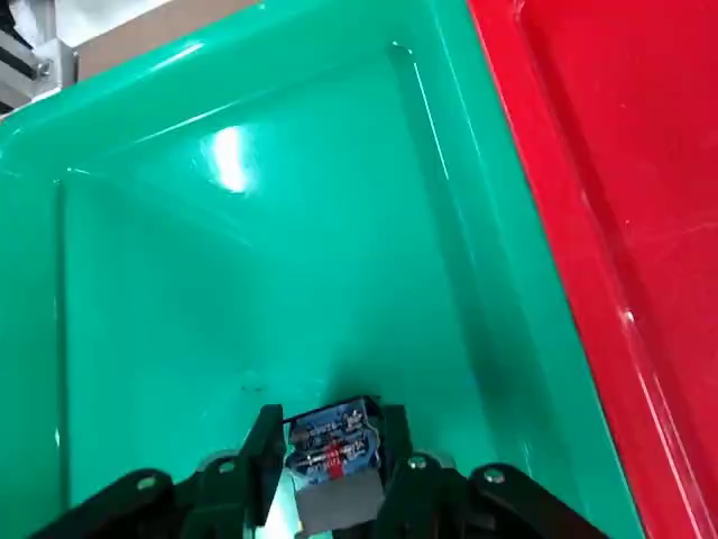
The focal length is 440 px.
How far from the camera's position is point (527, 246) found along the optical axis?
148 mm

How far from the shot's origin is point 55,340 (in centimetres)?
22.7

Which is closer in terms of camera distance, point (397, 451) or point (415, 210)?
point (397, 451)

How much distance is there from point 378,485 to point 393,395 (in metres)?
0.041

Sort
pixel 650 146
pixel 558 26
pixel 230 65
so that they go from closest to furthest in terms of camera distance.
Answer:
pixel 650 146 → pixel 558 26 → pixel 230 65

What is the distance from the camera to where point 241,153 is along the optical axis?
0.222 meters

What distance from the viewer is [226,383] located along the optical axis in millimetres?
198

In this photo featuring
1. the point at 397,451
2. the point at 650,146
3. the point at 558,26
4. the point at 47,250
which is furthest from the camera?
the point at 47,250

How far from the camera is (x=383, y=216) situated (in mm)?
194

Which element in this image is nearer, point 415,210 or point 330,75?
point 415,210

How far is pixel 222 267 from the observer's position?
0.692 feet

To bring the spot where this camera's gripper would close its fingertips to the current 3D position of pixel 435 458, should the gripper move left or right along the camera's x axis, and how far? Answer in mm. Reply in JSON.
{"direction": "right", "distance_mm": 28}

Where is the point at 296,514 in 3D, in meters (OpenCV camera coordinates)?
(-0.026, 0.099, 0.176)

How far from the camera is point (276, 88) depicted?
0.222 m

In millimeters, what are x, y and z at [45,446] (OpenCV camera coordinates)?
(-153, 85, 210)

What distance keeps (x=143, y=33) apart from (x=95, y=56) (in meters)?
0.036

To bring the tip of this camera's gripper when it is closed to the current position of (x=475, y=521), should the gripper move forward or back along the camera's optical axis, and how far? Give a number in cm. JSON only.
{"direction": "back", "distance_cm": 5.9}

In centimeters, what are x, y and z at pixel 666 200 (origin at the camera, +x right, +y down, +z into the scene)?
(11.7, -2.7, 16.5)

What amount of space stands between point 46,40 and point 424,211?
29.1 centimetres

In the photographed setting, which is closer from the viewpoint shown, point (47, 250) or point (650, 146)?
point (650, 146)

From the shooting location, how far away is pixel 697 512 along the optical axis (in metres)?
0.141

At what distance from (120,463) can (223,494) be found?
14.2 centimetres

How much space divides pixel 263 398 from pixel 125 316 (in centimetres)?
8.9

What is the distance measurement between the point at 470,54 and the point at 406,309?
0.104 meters

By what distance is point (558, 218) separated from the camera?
0.169 meters

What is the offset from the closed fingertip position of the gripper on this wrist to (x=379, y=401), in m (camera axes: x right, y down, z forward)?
(0.016, -0.002, 0.022)

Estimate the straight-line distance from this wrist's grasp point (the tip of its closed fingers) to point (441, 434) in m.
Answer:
0.043
